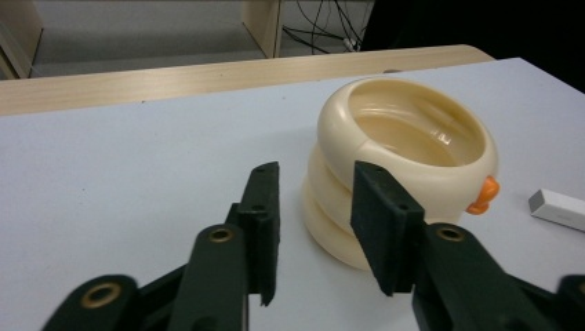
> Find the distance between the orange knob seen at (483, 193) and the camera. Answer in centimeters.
14.6 cm.
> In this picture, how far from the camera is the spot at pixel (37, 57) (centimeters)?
144.3 cm.
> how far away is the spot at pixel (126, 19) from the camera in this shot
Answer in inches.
72.8 in.
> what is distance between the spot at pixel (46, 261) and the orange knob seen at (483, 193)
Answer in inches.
9.9 in.
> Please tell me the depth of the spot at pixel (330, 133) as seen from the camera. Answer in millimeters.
161 mm.
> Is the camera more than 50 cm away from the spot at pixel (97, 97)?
No.
